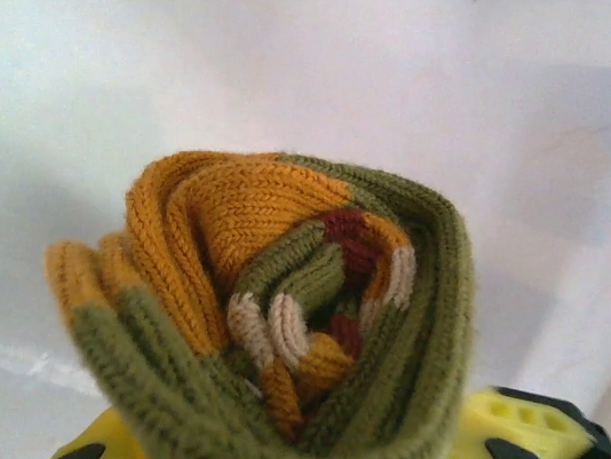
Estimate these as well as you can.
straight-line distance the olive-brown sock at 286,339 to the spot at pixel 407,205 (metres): 0.031
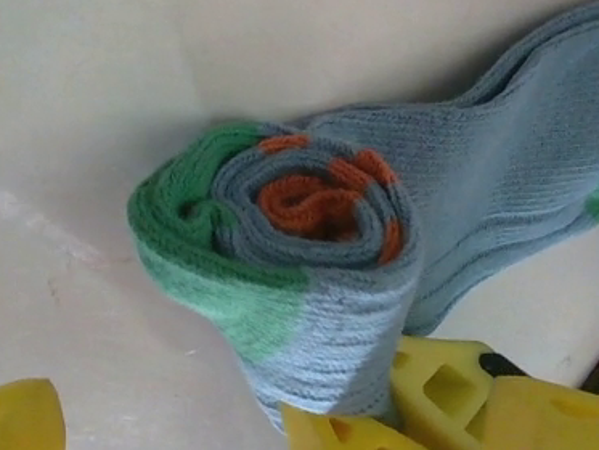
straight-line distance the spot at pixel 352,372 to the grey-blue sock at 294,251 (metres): 0.037
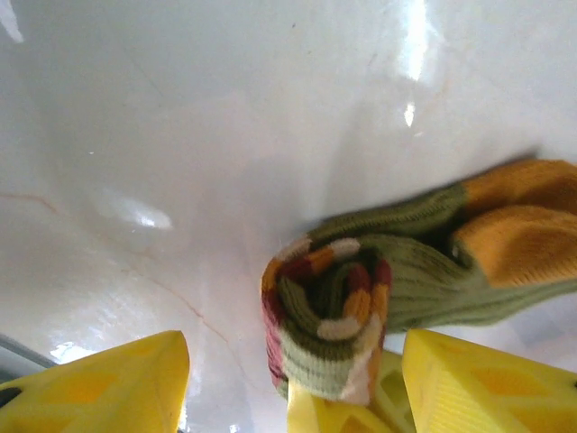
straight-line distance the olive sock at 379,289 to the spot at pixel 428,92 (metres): 0.051
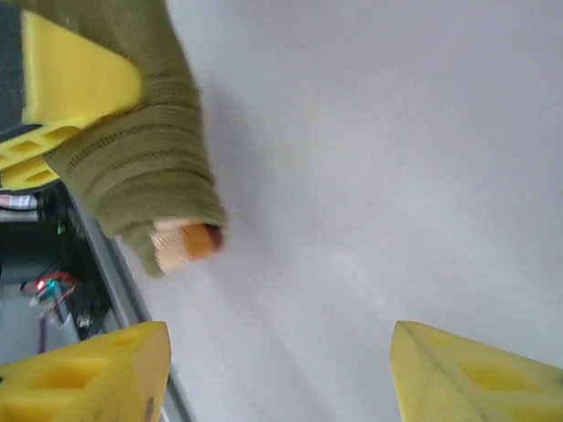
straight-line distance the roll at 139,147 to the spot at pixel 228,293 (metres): 0.111
